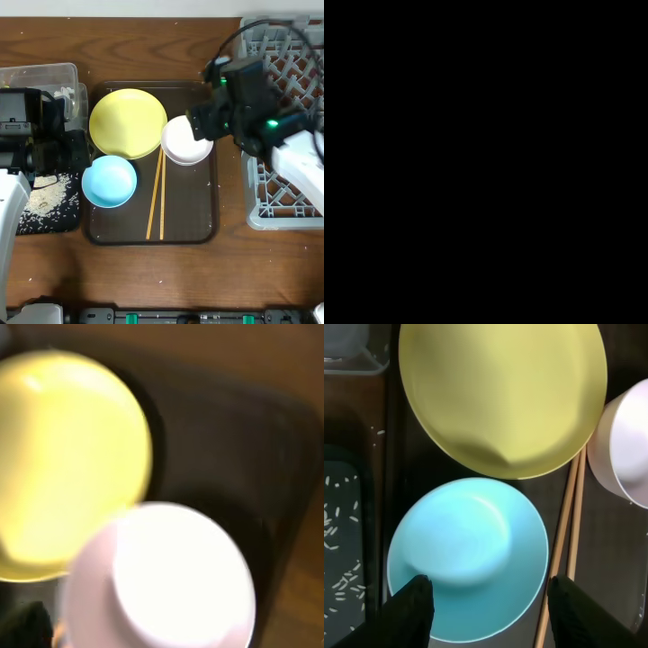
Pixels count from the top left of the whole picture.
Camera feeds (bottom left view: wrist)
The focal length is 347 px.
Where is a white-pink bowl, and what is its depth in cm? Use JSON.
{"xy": [161, 596], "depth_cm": 25.2}
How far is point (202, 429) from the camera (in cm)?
28.3
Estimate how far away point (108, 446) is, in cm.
28.6
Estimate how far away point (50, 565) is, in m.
0.268
